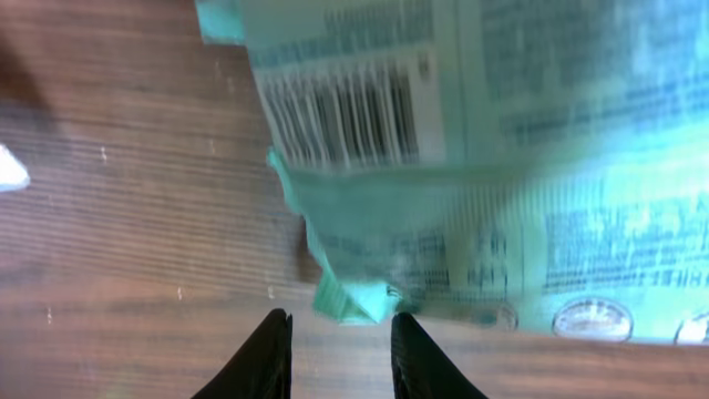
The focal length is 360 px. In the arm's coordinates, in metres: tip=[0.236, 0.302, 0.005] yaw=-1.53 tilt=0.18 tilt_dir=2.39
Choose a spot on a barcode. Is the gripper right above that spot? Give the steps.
Barcode: at (343, 126)
Spot straight below the gripper: (356, 292)
Offset right in the image ≈ -0.001 m
Offset up in the image ≈ 0.060 m
Image right, in the arm's axes = (cos(yaw), sin(yaw)) = (cos(-1.53), sin(-1.53)) = (0.041, -0.999)
Image up, in the arm's axes = (-sin(yaw), cos(yaw)) = (0.999, 0.041)
Move = offset right * image right + offset up * image up = -0.001 * (0.041, -0.999) + 0.060 * (0.999, 0.041) = (0.060, 0.003) m
Target = tip + move = (0.236, 0.302) + (0.060, 0.003) = (0.296, 0.305) m
Length of the move = sqrt(0.060^2 + 0.003^2) = 0.060 m
Lined up (within 0.02 m)? 0.060 >= 0.02, so no
